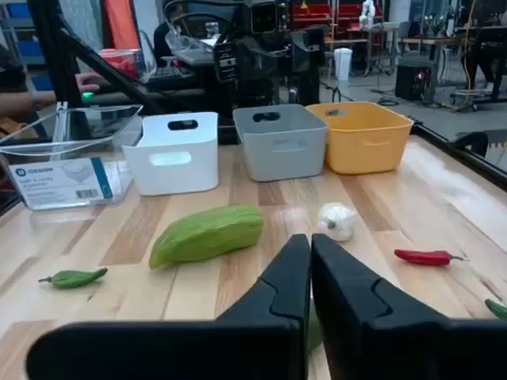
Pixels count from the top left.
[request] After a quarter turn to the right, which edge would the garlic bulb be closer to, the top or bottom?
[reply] bottom
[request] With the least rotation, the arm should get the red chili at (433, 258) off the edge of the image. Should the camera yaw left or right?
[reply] left
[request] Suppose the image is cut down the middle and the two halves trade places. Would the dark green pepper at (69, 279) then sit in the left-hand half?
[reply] no
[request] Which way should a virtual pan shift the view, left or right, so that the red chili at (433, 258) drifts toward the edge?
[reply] left
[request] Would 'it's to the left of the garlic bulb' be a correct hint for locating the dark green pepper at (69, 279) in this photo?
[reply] yes
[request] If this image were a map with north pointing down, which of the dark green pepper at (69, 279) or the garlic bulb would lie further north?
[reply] the dark green pepper
